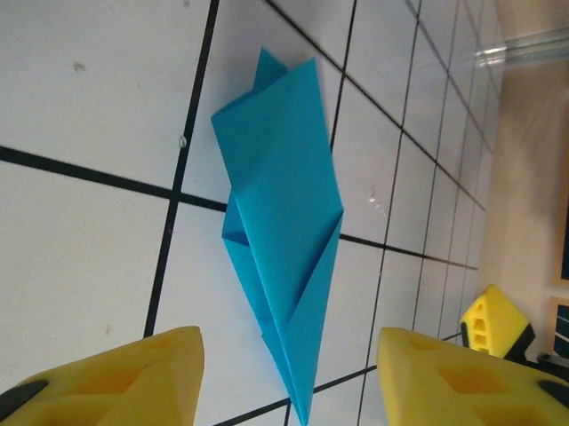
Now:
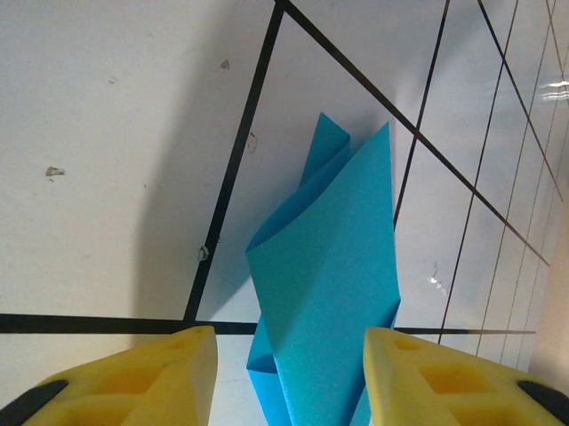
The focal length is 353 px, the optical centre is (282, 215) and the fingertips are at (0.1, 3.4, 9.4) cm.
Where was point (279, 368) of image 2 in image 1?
[250, 240]
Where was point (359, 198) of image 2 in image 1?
[294, 106]
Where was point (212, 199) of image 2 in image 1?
[185, 101]
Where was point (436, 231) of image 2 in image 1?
[370, 158]
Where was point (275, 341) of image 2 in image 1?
[240, 199]
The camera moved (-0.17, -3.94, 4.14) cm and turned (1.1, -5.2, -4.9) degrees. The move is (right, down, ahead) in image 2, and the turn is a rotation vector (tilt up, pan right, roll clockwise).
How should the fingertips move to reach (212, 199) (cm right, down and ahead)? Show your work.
In image 1: (185, 101)
Lens distortion: small
With the camera's turn undone = (185, 101) rotated by (-1.1, 5.2, 4.9) degrees = (229, 104)
Disparity in y = 104 - 199 = -95 px
Pixels from centre = 104 - 215 = -111 px
Depth = (focal length × move down - pixels from centre × move ahead) / disparity = (353 × (-3.94) - (-111) × 4.14) / (-95) = (-1390.82 - (-459.54)) / (-95) = -931.28 / (-95) = 9.8 cm
Right of the camera = (x - centre x) × depth / focal length = (212 - 282) × 9.8 / 353 = -1.9 cm
Down from the camera = (y - centre y) × depth / focal length = (199 - 215) × 9.8 / 353 = -0.4 cm
Offset = (right, down, depth) - fingertips = (-1.9, -0.4, 9.8) - (0.1, 3.4, 9.4) = (-2.0, -3.8, 0.4) cm
Between the fingers? no
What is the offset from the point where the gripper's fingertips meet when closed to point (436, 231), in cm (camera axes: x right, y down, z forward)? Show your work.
In image 1: (370, 158)
Lens distortion: small
With the camera's turn undone = (370, 158) rotated by (-1.1, 5.2, 4.9) degrees = (409, 173)
Disparity in y = 173 - 231 = -58 px
Pixels from centre = 173 - 215 = -42 px
Depth = (focal length × move down - pixels from centre × move ahead) / disparity = (353 × (-3.94) - (-42) × 4.14) / (-58) = (-1390.82 - (-173.88)) / (-58) = -1216.94 / (-58) = 21.0 cm
Right of the camera = (x - centre x) × depth / focal length = (436 - 282) × 21.0 / 353 = 9.2 cm
Down from the camera = (y - centre y) × depth / focal length = (231 - 215) × 21.0 / 353 = 1.0 cm
Offset = (right, down, depth) - fingertips = (9.2, 1.0, 21.0) - (0.1, 3.4, 9.4) = (9.1, -2.4, 11.6) cm
Between the fingers? no
